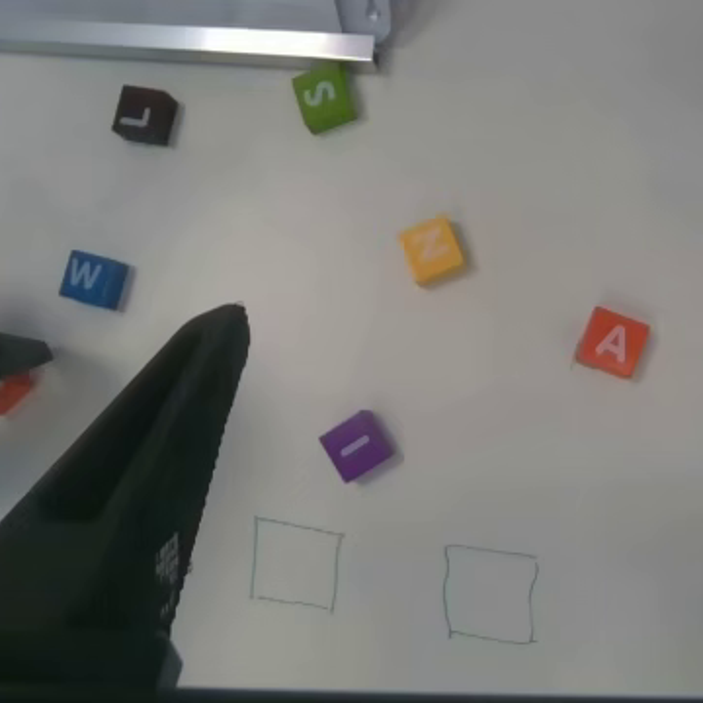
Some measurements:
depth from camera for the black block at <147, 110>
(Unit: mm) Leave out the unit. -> 377
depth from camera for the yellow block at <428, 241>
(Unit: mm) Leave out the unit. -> 348
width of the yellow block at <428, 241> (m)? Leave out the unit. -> 0.028
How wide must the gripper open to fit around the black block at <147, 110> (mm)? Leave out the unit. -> 33
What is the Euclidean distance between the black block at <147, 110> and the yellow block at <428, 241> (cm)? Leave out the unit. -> 19.0
